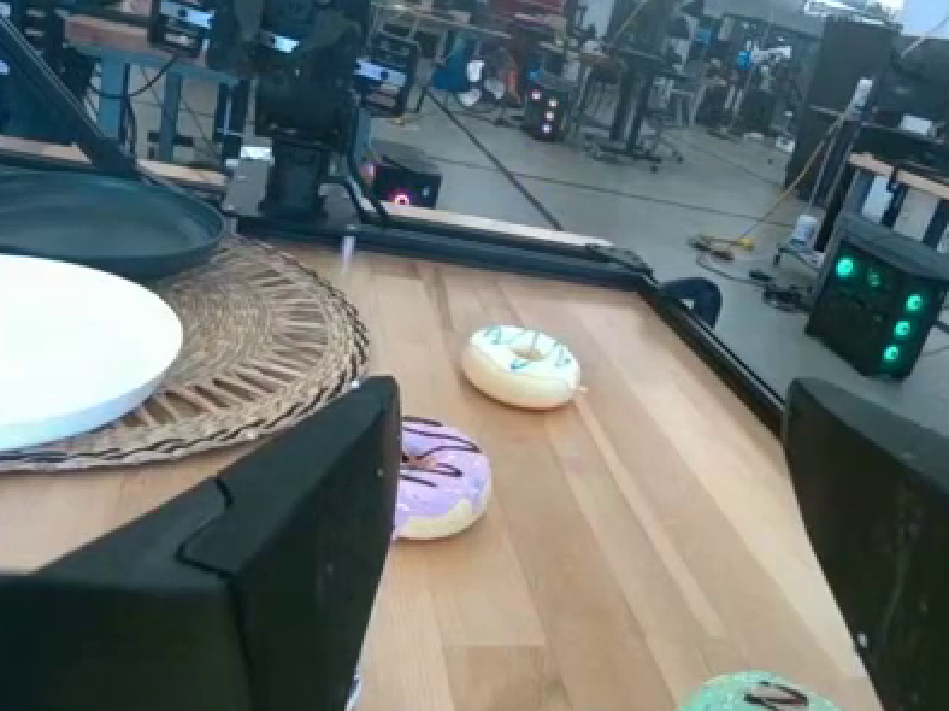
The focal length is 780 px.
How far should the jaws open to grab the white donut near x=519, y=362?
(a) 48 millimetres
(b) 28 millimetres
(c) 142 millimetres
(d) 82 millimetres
(d) 82 millimetres
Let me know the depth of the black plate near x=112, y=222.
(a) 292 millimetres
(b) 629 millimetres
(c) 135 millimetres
(b) 629 millimetres
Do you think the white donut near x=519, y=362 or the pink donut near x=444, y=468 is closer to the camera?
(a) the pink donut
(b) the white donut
(a) the pink donut
